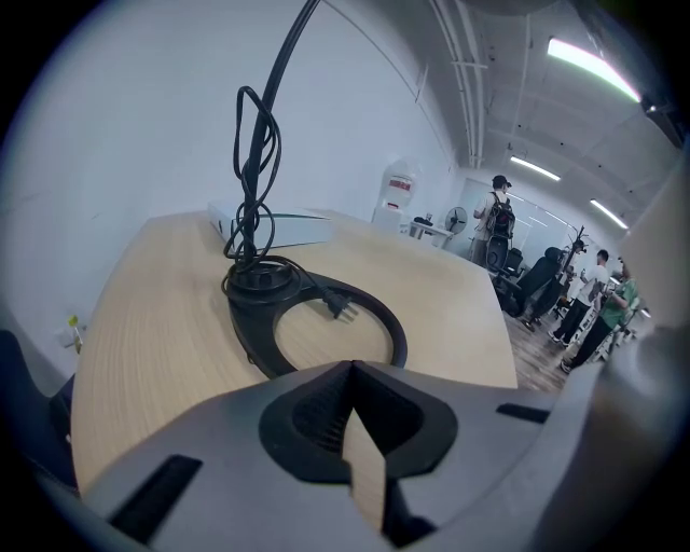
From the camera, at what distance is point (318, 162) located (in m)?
0.846

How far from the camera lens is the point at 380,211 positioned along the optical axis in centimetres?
146.1

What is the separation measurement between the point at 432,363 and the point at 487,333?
148 millimetres

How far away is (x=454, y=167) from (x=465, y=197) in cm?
92.6

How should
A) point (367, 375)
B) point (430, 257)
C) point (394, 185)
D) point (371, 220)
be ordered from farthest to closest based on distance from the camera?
point (371, 220)
point (394, 185)
point (430, 257)
point (367, 375)

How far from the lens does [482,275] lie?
49.7 cm

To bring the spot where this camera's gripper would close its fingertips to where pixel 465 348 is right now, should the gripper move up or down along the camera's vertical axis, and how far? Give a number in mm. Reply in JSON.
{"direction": "down", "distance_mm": 37}

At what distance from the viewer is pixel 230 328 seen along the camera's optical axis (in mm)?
131

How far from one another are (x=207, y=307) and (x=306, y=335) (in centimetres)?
11.3

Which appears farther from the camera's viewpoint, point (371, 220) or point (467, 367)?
point (371, 220)

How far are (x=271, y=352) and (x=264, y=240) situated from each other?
0.224 m

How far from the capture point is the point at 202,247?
9.86 inches

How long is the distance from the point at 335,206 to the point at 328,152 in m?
0.371

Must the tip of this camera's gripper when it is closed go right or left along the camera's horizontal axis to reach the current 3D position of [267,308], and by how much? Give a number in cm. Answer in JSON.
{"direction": "left", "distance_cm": 8.2}

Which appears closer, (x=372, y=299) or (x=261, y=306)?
(x=261, y=306)

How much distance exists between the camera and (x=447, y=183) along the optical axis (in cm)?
302.0

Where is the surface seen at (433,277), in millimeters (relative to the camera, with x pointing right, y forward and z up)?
(206, 356, 0)

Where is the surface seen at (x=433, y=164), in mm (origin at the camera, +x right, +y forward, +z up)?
(1357, 2046, 1763)

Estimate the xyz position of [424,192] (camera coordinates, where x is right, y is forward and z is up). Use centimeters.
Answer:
(118.9, 218.6, 130.7)

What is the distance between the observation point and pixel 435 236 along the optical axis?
2.080 m

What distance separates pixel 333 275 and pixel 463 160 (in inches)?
206.17

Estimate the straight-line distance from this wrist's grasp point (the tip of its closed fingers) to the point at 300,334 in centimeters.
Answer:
6.5

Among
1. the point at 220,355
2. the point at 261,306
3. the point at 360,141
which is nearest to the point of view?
the point at 220,355

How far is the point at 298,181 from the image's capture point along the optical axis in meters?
0.822

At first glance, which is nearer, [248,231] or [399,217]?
[248,231]

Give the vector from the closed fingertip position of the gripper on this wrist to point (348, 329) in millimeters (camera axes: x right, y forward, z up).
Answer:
(-6, 58, -2)

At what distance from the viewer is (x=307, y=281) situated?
19.5cm
